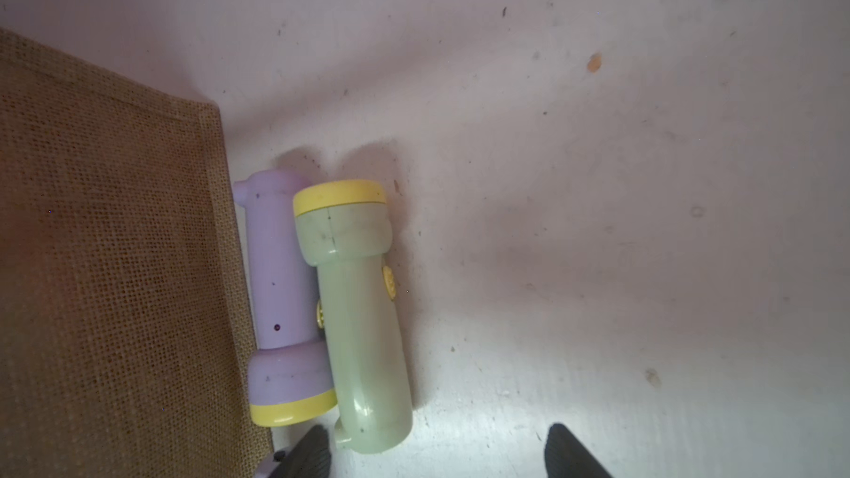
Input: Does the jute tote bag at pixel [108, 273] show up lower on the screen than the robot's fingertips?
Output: No.
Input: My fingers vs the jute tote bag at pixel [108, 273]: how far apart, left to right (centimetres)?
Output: Left 16.1 cm.
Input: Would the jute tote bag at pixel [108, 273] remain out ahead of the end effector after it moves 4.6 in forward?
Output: No.
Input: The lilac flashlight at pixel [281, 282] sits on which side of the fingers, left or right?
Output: Left.
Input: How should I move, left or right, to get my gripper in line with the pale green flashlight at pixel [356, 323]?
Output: Left.
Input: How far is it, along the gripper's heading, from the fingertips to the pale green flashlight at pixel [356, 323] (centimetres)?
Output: About 5.9 cm.
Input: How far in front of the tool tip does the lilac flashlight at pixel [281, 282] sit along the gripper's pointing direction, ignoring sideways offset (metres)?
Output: About 0.075 m.
